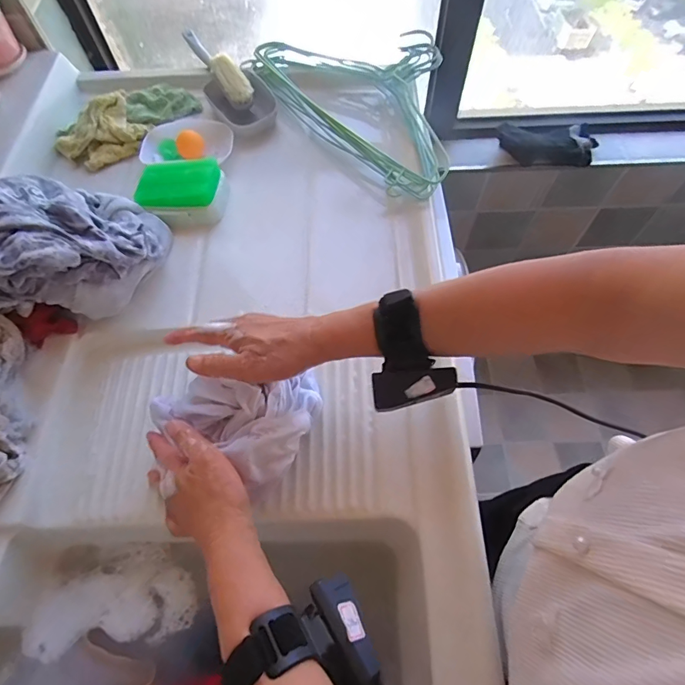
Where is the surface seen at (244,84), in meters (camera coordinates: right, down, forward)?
(-0.141, -0.373, 0.620)

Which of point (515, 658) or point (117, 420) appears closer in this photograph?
point (515, 658)

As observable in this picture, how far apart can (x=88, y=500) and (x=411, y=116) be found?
1.977ft

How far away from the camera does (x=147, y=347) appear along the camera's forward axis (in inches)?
19.81

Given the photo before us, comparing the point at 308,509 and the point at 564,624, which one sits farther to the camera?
the point at 308,509

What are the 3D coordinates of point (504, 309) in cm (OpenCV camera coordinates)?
(12.2, -2.5, 32.4)

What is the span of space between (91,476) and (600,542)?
458 millimetres

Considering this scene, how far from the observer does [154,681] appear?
426mm

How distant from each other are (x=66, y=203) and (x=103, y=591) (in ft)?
1.364

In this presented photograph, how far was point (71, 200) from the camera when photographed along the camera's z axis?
1.551 ft

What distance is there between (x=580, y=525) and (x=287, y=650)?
19.5 cm

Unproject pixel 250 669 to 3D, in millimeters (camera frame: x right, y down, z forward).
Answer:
(-54, 191, 252)

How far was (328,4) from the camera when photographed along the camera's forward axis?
0.853 metres

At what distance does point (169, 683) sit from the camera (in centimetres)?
42.7

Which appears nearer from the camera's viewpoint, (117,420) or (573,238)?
(117,420)

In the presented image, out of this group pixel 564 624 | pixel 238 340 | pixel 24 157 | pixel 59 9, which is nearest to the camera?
pixel 564 624

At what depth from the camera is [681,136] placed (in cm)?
91.7

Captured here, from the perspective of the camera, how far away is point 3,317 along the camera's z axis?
0.460 m

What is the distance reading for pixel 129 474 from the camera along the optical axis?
17.63 inches

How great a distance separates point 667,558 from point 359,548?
1.087 ft

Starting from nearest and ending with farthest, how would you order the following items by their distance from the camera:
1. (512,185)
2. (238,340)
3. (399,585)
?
(238,340) → (399,585) → (512,185)

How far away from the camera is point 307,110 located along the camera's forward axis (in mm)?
626

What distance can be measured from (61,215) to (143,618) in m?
0.432
